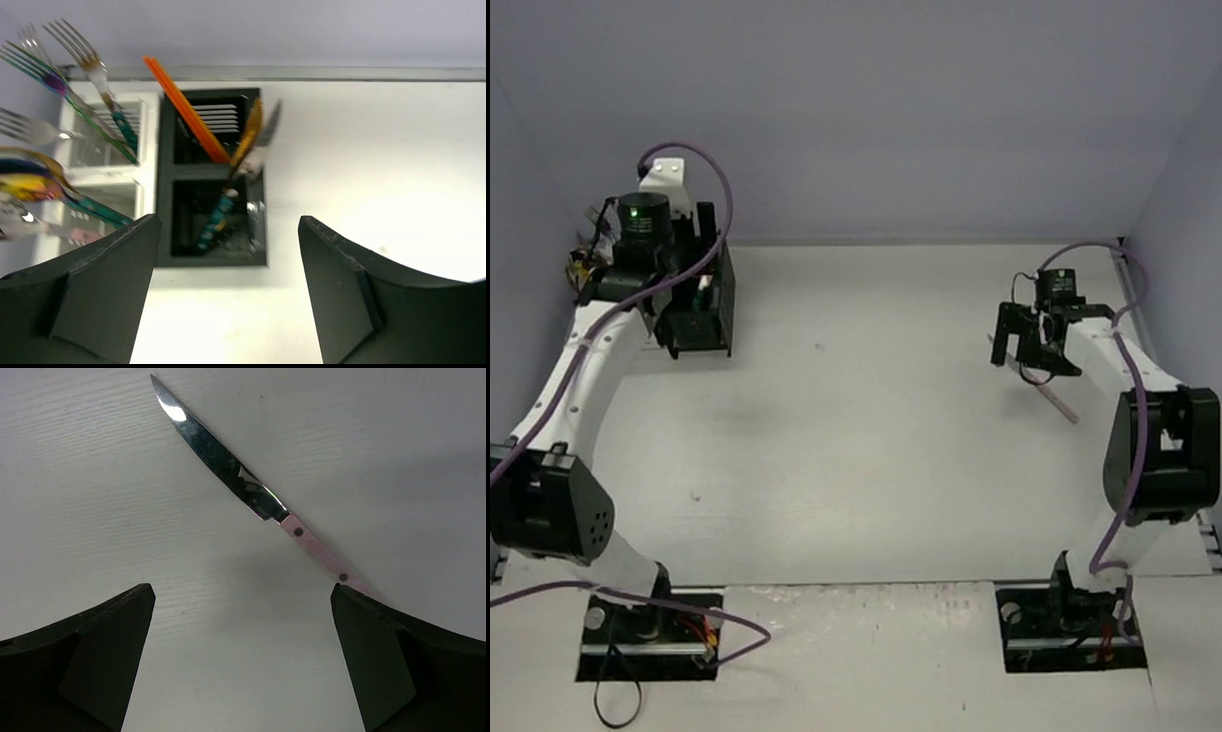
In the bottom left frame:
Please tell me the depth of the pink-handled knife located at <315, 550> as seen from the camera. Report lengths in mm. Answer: I'd say 205 millimeters.
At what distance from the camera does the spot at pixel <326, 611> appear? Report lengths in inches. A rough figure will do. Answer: It's roughly 9 inches from the lens.
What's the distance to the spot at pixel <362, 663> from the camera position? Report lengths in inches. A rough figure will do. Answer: 4 inches.
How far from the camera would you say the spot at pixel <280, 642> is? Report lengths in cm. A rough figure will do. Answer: About 23 centimeters from the camera.
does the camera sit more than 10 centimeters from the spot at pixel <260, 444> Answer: yes
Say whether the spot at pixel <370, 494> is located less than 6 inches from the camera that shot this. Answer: no
